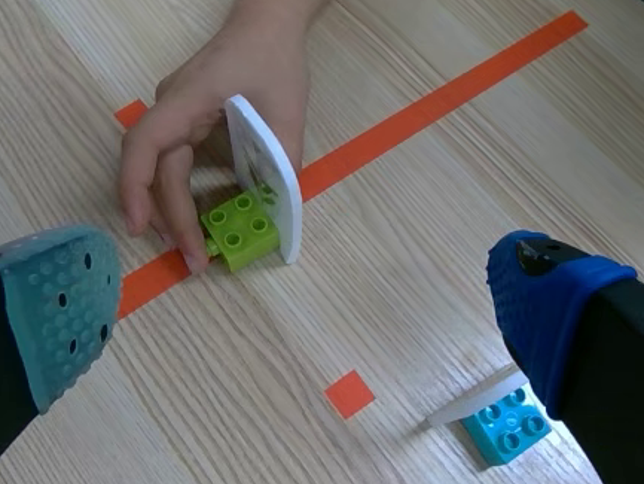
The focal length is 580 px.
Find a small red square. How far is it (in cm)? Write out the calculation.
Location: (347, 395)
Opposite edges: (335, 405), (365, 383)
Span in the image = sqrt((365 - 335)^2 + (405 - 383)^2) = 37 px
Physical span ≈ 2.0 cm
Depth = focal length * physical span / span in the image = 580 * 2.0 / 37 = 31.4 cm
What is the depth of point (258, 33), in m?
0.32
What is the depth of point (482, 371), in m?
0.32
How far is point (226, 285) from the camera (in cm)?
32.6
